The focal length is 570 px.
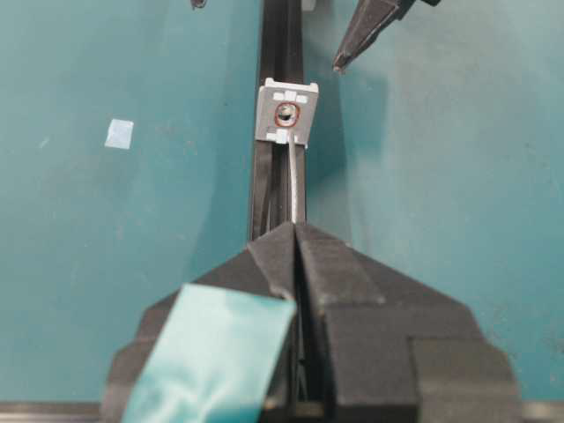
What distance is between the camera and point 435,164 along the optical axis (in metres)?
0.282

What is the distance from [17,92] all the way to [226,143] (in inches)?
3.95

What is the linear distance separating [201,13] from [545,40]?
0.720 feet

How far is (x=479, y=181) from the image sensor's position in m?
0.280

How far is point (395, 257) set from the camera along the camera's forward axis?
0.244 m

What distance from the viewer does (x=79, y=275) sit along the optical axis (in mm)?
216

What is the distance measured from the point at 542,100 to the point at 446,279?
0.492 ft

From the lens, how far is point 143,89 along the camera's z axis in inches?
11.05

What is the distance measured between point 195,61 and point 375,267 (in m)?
0.225

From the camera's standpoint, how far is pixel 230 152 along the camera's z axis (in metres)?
0.265

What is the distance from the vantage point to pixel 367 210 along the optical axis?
25.8cm

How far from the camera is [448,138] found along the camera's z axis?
29.5 centimetres

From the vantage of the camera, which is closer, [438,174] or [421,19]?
[438,174]

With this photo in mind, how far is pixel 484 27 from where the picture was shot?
365 mm

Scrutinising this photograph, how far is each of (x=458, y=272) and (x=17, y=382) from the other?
0.175 m

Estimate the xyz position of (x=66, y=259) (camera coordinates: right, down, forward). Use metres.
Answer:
(-0.081, 0.015, 0.219)

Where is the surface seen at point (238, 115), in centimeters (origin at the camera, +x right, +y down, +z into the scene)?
(-2.0, -5.1, 28.0)

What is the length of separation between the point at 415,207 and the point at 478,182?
41 mm

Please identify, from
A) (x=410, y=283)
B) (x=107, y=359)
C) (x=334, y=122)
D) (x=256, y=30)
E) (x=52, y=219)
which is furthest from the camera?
(x=256, y=30)

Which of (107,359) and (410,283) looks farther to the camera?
(107,359)

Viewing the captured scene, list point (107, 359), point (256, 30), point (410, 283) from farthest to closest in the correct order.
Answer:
1. point (256, 30)
2. point (107, 359)
3. point (410, 283)

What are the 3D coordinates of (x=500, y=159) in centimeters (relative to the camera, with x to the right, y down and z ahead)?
(11.3, -3.0, 29.1)

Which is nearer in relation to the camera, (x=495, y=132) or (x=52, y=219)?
(x=52, y=219)
